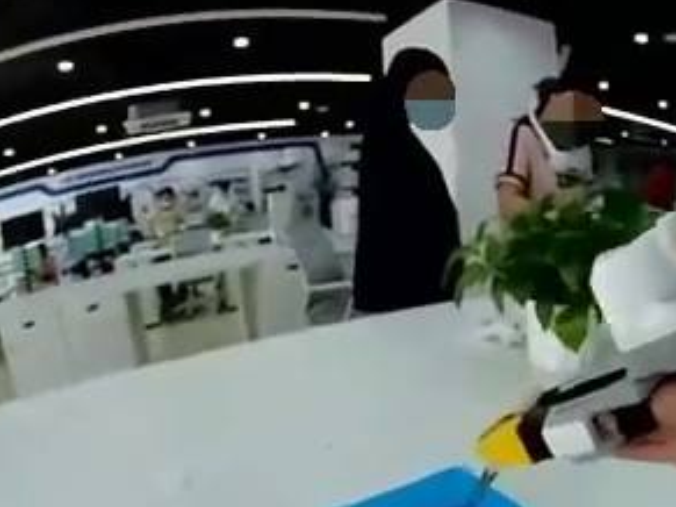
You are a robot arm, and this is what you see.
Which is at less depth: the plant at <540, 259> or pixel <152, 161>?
the plant at <540, 259>
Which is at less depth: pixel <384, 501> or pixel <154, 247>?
pixel <384, 501>
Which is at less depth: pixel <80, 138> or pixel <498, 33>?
pixel <498, 33>
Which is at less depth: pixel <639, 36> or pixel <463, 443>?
pixel <463, 443>
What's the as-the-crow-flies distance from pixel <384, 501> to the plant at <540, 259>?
0.5 metres
